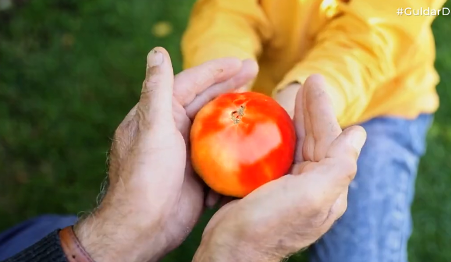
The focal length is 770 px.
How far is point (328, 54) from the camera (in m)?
0.70
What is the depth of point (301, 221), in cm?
54.7
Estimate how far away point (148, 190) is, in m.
0.60
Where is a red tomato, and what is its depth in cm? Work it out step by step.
Position in the image: (241, 142)
Opposite edges: (195, 170), (288, 115)
Apparent size = √((288 − 195)² + (170 − 115)²) = 108 px
True size ≈ 8.3 cm
Distance = focal length × true size ÷ apparent size = 770 × 8.3 ÷ 108 = 59.2 cm
